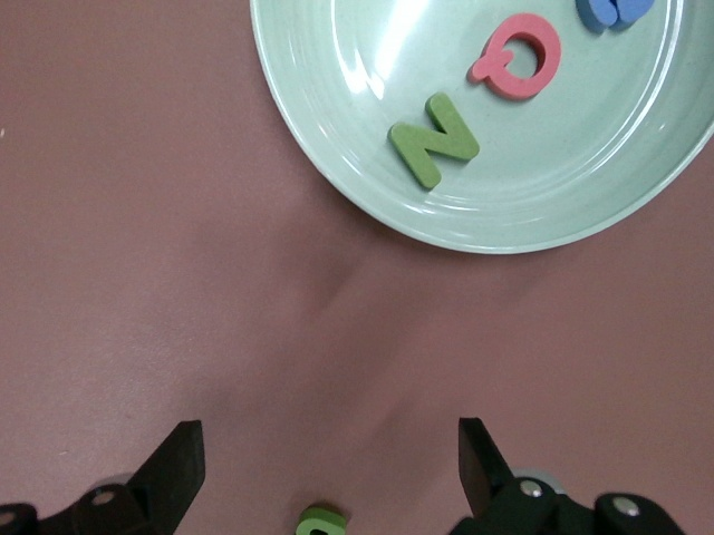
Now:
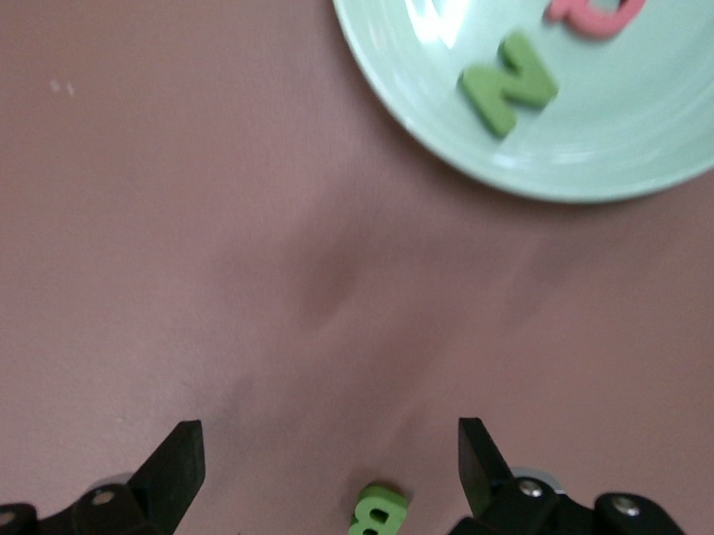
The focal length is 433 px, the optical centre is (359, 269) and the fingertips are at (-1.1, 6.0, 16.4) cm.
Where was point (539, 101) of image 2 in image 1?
[462, 157]
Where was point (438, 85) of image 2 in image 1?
[369, 137]
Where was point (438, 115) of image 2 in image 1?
[368, 167]
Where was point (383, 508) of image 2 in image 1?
[322, 528]
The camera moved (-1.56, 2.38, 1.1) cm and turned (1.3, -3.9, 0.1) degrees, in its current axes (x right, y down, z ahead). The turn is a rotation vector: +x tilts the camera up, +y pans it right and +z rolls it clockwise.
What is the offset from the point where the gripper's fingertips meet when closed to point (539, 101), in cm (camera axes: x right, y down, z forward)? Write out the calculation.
Same point in image 1: (462, 157)
Lens distortion: small
Corrected for the turn = (462, 157) rotated by (-1.3, 3.9, -0.1) degrees = (493, 165)
Parallax in y = 165 − 101 = 64 px
Pixels from centre = 165 − 269 = -104 px
Depth = (focal length × move down − pixels from centre × move ahead) ÷ parallax = (433 × 2.38 − (-104) × 1.1) ÷ 64 = (1030.54 − (-114.4)) ÷ 64 = 1144.94 ÷ 64 = 17.9 cm
Right of the camera = (x − centre x) × depth ÷ focal length = (539 − 359) × 17.9 ÷ 433 = 7.4 cm
Down from the camera = (y − centre y) × depth ÷ focal length = (101 − 269) × 17.9 ÷ 433 = -6.9 cm
Offset = (right, down, depth) − fingertips = (7.4, -6.9, 17.9) − (-1.1, 6.0, 16.4) = (8.5, -12.9, 1.5) cm
Between the fingers? no
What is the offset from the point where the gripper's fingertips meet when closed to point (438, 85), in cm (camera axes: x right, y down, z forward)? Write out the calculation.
Same point in image 1: (369, 137)
Lens distortion: small
Corrected for the turn = (369, 137) rotated by (-1.3, 3.9, -0.1) degrees = (398, 147)
Parallax in y = 147 − 85 = 62 px
Pixels from centre = 147 − 269 = -122 px
Depth = (focal length × move down − pixels from centre × move ahead) ÷ parallax = (433 × 2.38 − (-122) × 1.1) ÷ 62 = (1030.54 − (-134.2)) ÷ 62 = 1164.74 ÷ 62 = 18.8 cm
Right of the camera = (x − centre x) × depth ÷ focal length = (438 − 359) × 18.8 ÷ 433 = 3.4 cm
Down from the camera = (y − centre y) × depth ÷ focal length = (85 − 269) × 18.8 ÷ 433 = -8.0 cm
Offset = (right, down, depth) − fingertips = (3.4, -8.0, 18.8) − (-1.1, 6.0, 16.4) = (4.5, -14.0, 2.4) cm
Between the fingers? no
